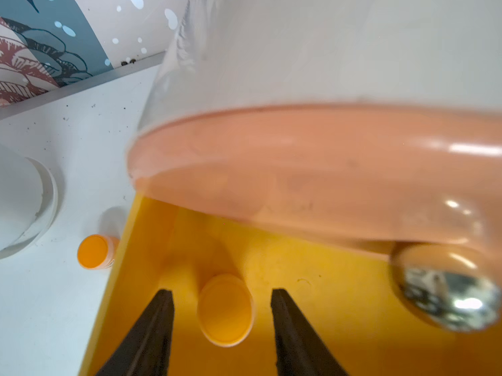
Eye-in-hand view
Relative to the jaws, the side-to-side position of the orange paint can located at [225, 310] is 0.1 cm to the right.
Looking down the gripper's axis, the fingertips are behind the orange paint can located at [225, 310] by 1.9 cm.
